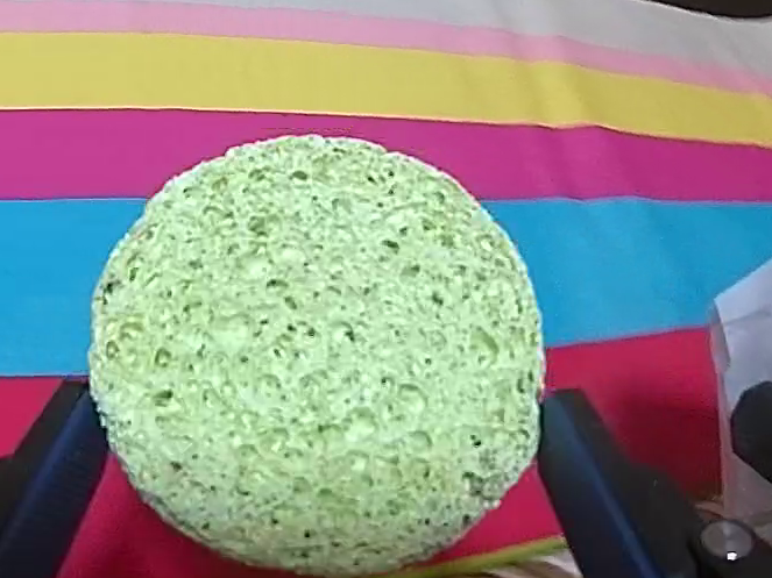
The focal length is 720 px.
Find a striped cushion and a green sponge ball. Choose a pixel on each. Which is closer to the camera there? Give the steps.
Striped cushion: pixel (79, 0), depth ≈ 28.9 cm
Green sponge ball: pixel (317, 363), depth ≈ 10.7 cm
Depths: 10.7 < 28.9
Closer: green sponge ball
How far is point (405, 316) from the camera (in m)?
0.111
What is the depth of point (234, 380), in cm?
10.6
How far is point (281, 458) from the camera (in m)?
0.103
